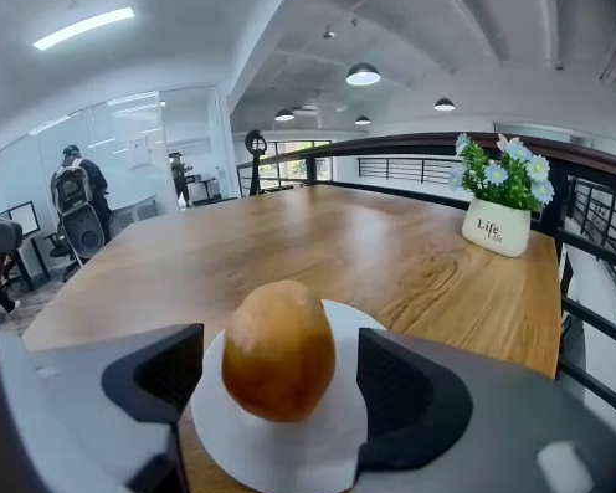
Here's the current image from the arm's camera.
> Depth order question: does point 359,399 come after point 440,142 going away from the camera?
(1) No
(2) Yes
1
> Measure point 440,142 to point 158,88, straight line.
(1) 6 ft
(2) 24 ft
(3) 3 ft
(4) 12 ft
4
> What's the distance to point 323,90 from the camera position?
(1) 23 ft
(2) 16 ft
2
